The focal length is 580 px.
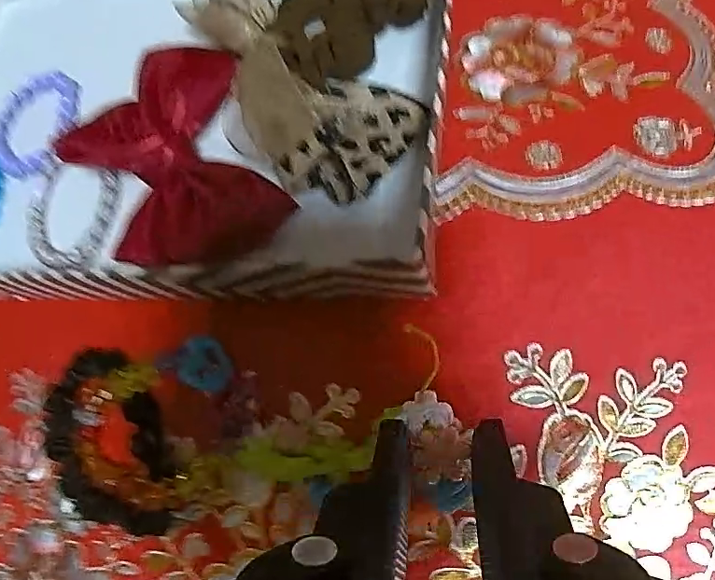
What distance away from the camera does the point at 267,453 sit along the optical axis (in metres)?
0.172

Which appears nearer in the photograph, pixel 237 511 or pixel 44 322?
pixel 237 511

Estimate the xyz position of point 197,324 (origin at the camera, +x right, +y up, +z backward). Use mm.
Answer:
(-58, -13, -203)

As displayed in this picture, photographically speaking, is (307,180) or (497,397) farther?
(307,180)

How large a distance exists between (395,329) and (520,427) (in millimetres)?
50

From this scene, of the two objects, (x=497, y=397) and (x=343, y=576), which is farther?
(x=497, y=397)

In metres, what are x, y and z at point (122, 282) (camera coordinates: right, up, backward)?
(-0.079, 0.003, -0.182)

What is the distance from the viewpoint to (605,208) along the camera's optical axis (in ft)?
0.580

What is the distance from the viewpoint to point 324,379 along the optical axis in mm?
185

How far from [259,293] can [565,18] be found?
16.0 centimetres

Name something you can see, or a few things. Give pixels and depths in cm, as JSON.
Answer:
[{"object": "black scrunchie", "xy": [111, 452], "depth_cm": 19.5}]

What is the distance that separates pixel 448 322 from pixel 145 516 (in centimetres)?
12.4

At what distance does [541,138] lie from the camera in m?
0.190

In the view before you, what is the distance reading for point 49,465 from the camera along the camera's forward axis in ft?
0.671

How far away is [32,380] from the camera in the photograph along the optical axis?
0.717 ft

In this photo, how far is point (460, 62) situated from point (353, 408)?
135mm

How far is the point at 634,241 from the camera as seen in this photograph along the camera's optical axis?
0.171 meters

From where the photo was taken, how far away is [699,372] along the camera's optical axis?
0.153 metres
